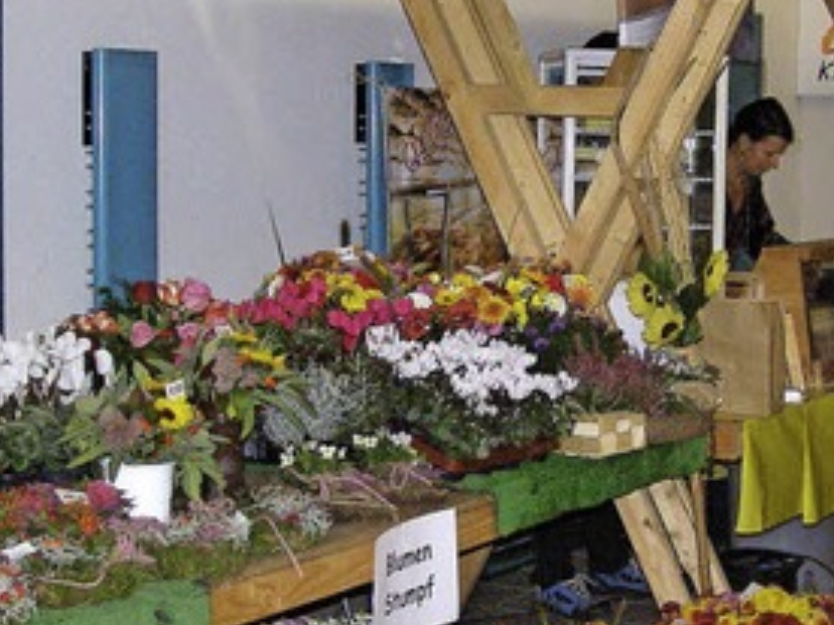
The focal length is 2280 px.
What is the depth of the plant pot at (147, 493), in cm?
431.2
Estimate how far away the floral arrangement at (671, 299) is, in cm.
661.7
